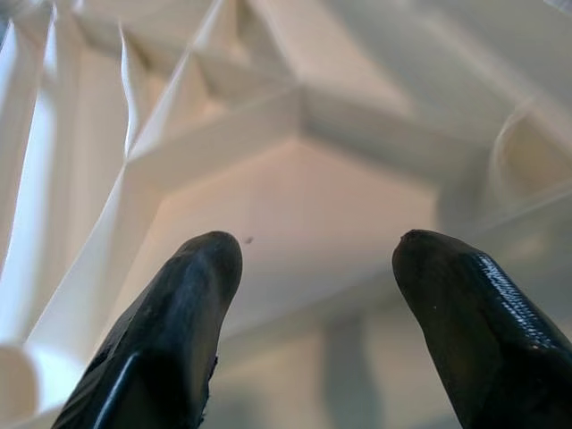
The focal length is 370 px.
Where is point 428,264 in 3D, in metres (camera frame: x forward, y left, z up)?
(0.083, -0.032, -0.011)

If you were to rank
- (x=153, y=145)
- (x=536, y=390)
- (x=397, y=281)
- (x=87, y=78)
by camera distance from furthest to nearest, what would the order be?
1. (x=87, y=78)
2. (x=153, y=145)
3. (x=397, y=281)
4. (x=536, y=390)

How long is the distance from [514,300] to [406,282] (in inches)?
1.34

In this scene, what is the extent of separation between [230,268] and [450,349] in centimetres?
5.2

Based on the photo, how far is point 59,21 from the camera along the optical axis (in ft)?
0.87

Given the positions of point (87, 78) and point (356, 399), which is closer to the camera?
point (356, 399)

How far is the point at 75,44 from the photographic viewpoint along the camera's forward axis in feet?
0.84

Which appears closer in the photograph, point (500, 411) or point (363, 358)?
point (500, 411)

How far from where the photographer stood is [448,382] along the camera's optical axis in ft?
0.24

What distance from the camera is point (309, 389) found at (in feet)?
0.37

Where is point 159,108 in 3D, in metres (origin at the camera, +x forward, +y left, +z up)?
(0.182, 0.064, 0.053)

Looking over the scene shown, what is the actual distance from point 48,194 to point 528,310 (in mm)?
191

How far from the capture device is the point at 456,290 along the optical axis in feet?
0.23

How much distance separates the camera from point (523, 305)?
0.204 feet

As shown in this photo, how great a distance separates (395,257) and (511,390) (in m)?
0.05

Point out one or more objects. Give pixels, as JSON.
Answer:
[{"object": "ribbed underside", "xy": [295, 188]}]

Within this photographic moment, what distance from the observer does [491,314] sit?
2.46 inches

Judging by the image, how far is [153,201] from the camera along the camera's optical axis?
176 mm
